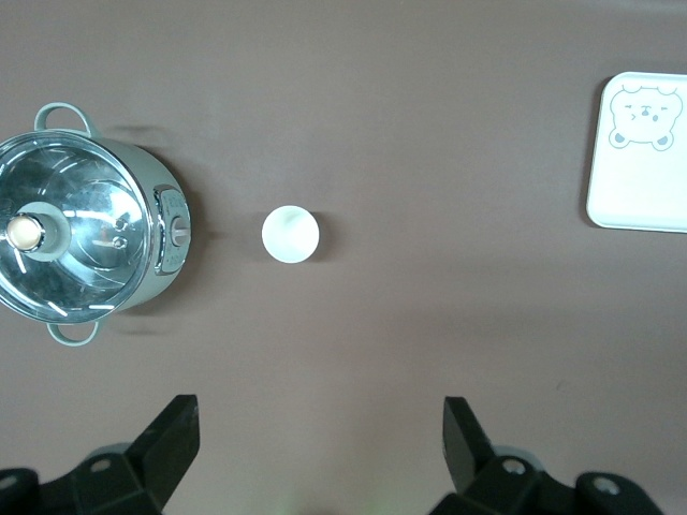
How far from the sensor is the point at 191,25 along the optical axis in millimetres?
605

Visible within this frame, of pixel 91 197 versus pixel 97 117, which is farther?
pixel 97 117

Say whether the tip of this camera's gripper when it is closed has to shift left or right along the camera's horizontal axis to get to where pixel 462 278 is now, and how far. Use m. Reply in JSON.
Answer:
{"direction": "right", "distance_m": 0.188}

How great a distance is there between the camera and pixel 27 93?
62.4 cm

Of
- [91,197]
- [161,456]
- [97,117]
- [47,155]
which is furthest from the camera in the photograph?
[97,117]

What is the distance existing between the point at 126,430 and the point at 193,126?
1.680 feet

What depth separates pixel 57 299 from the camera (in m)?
0.545

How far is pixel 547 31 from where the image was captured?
592 mm

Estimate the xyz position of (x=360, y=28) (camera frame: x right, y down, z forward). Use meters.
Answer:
(0.019, -0.338, 0.599)

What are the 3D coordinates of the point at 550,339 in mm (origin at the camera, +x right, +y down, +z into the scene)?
(319, 122, 650)

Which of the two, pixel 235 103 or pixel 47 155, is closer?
pixel 47 155

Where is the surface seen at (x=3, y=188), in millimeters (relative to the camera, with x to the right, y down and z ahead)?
(-434, -93, 522)

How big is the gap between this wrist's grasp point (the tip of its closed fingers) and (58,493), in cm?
8.7

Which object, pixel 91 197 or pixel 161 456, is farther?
pixel 91 197

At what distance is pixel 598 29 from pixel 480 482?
70.2 cm

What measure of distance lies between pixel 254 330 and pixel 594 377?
54.4cm

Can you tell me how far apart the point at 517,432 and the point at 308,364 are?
14.08 inches

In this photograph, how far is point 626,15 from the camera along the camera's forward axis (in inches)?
23.07

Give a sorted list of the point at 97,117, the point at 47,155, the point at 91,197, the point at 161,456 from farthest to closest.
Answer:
the point at 97,117
the point at 91,197
the point at 47,155
the point at 161,456

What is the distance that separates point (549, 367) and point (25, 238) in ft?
2.402

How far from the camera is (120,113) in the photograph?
62.4 cm

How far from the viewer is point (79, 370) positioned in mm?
680

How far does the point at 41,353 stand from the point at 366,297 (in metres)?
0.542

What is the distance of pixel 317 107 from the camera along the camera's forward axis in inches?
24.22

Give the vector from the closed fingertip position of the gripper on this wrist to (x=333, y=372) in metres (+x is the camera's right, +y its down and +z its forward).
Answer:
(-0.011, 0.116, 0.503)

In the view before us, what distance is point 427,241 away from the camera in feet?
2.086

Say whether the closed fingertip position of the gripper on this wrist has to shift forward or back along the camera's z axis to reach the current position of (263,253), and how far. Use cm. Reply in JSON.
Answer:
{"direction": "forward", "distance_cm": 48.2}
